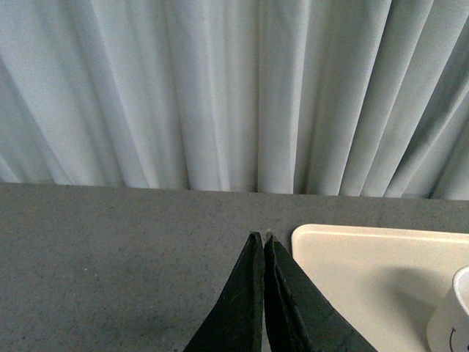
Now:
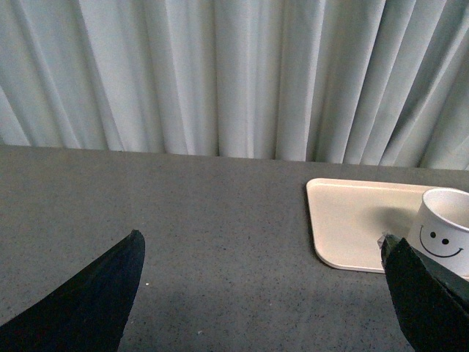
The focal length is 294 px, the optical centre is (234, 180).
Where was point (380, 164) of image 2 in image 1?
[385, 196]
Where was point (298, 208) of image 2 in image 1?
hidden
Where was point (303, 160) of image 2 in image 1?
[290, 192]
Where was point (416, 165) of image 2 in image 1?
[429, 194]
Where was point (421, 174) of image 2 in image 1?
[438, 209]
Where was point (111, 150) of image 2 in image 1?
[57, 185]
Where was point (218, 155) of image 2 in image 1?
[188, 187]
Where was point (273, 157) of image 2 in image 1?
[254, 188]
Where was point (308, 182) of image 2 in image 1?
[294, 231]
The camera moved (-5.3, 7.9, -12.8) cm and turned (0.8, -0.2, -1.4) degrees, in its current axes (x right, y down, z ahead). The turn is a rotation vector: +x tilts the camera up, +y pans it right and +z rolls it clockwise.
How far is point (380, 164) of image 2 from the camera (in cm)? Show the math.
In image 1: (385, 196)
Lens distortion: small
Without the rotation = (385, 196) rotated by (-0.8, 0.2, 1.4) degrees = (386, 204)
Shift in y = 204 − 164 = 40 px
Pixels from centre = 204 − 180 = 24 px
Depth = (focal length × move down − pixels from centre × move ahead) ÷ shift = (294 × 7.9 − 24 × (-12.8)) ÷ 40 = (2322.6 − (-307.2)) ÷ 40 = 2629.8 ÷ 40 = 65.7 cm
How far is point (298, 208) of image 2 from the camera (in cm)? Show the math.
In image 1: hidden, so can't triangulate
Estimated depth ≈ 51.5 cm
